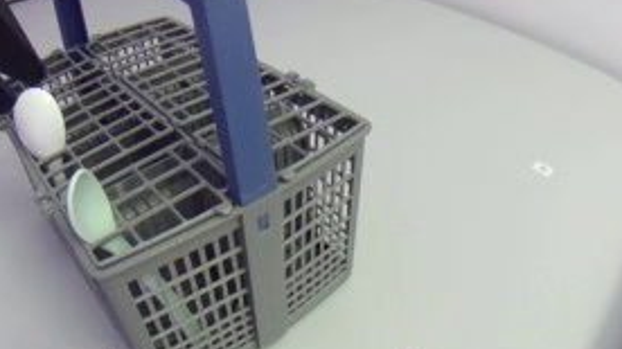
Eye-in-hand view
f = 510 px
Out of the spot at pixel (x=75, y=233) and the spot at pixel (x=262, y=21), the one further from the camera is the spot at pixel (x=262, y=21).
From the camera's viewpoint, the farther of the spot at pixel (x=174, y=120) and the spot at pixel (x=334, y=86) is the spot at pixel (x=334, y=86).
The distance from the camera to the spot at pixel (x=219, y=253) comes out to 224mm.
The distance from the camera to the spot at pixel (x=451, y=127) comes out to 464mm.
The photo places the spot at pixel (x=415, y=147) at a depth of 439mm.
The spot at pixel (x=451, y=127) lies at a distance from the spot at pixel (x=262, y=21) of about 314mm.
